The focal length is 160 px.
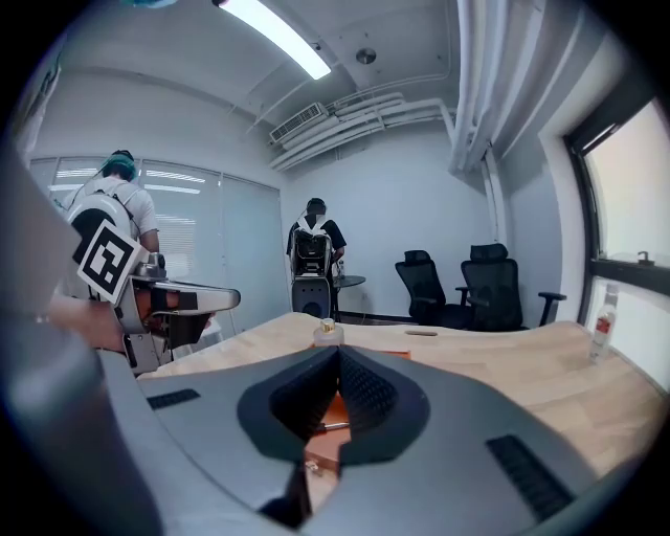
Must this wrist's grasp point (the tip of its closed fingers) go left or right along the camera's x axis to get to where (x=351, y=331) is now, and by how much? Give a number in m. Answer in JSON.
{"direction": "right", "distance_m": 0.062}

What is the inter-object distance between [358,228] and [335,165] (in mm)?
1135

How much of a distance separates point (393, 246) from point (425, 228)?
471mm

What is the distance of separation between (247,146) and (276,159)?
53.7 cm

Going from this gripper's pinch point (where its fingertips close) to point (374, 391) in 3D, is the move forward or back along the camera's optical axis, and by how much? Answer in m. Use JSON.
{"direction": "back", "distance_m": 0.039}

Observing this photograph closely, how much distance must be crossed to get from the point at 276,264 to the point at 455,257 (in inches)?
102.78

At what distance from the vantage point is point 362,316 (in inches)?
91.01

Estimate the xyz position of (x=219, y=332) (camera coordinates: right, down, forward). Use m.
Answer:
(-1.298, 0.713, 1.428)

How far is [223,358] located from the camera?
42.2 centimetres

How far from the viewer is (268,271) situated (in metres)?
2.423

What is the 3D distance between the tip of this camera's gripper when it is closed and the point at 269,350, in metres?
0.511

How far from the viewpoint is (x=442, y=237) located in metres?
1.694

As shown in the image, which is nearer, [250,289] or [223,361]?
[223,361]

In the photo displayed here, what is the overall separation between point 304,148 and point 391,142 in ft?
4.154

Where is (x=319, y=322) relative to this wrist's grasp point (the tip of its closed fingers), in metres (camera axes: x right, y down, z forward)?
(-0.076, 0.207, 0.608)

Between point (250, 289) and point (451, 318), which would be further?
point (250, 289)

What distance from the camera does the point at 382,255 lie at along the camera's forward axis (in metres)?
2.095

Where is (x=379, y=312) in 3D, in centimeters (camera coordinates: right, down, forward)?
(61.0, 65.4, 220.9)

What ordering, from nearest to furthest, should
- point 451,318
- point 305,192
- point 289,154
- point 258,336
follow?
1. point 258,336
2. point 451,318
3. point 289,154
4. point 305,192

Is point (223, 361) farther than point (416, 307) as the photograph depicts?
No

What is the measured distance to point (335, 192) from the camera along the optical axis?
7.606 ft

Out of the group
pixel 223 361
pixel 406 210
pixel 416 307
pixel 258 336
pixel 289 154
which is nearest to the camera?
pixel 223 361

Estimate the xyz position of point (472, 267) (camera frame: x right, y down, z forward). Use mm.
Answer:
(1126, -1, 1082)

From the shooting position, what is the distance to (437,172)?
1.622m

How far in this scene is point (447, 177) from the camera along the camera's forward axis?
5.142ft

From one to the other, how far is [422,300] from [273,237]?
2.339 meters

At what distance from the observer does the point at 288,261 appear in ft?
8.920
